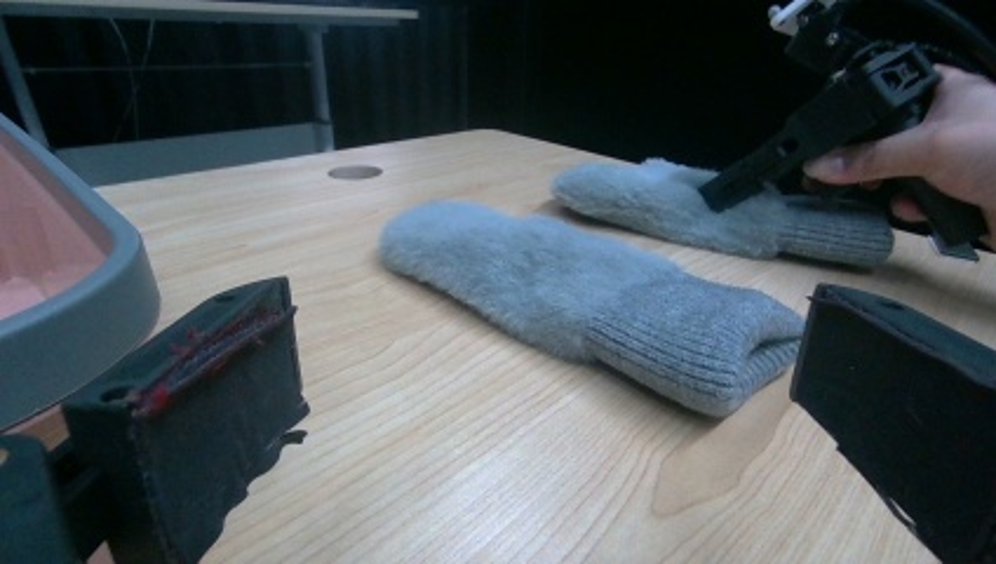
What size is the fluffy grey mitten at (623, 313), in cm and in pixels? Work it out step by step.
Physical size ≈ 21.1 cm
Opposite edges: (386, 229), (782, 370)
Apparent size = √((782 - 386)² + (370 - 229)²) = 420 px
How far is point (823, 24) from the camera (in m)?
0.284
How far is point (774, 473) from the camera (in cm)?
17.3
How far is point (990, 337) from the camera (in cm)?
25.7
